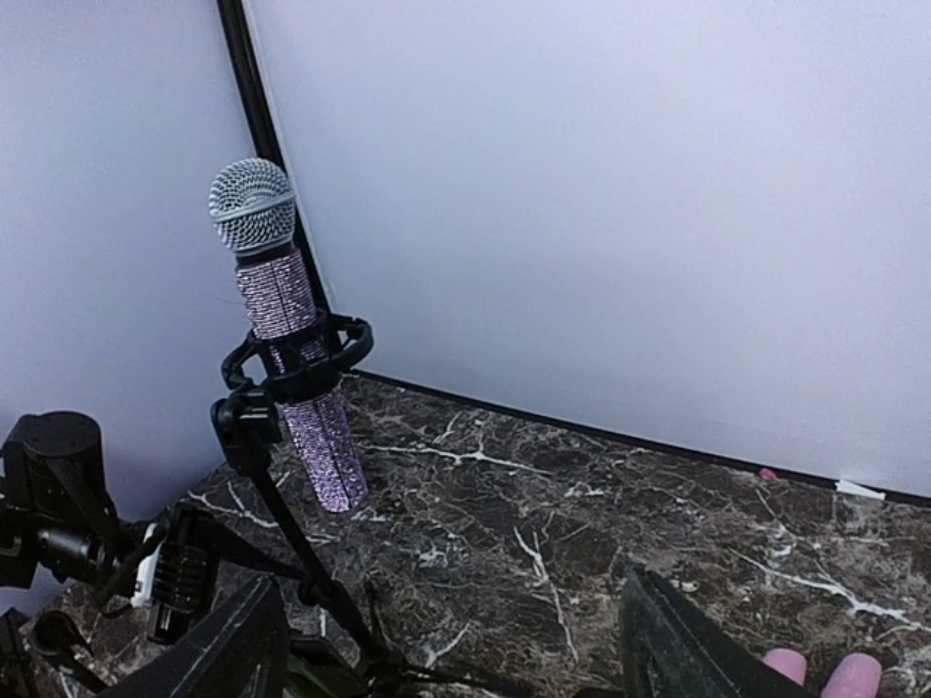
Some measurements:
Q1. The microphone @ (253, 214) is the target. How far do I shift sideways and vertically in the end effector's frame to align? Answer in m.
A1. 0.108 m to the left; 0.046 m up

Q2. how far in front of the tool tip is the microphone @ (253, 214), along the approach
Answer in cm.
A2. 19.2 cm

